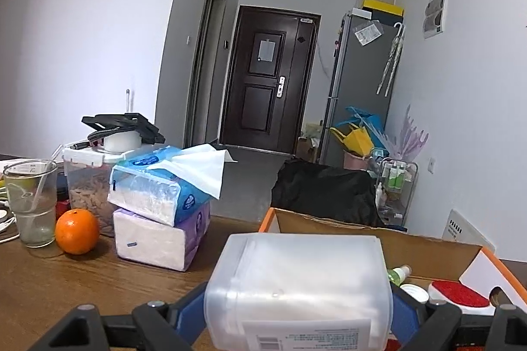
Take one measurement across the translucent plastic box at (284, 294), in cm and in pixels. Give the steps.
Actual span ≈ 7.4 cm
Edge pixels: (205, 293), (392, 297)
Apparent span = √((392 − 205)² + (297 − 293)²) = 187 px
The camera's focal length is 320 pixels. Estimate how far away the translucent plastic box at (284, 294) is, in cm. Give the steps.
Distance from the camera = focal length × actual span ÷ apparent span = 320 × 7.4 ÷ 187 = 12.7 cm
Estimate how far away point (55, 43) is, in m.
2.100
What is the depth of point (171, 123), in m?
2.869
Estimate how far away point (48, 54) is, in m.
2.129
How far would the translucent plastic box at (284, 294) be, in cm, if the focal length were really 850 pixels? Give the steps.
Distance from the camera = focal length × actual span ÷ apparent span = 850 × 7.4 ÷ 187 = 33.6 cm
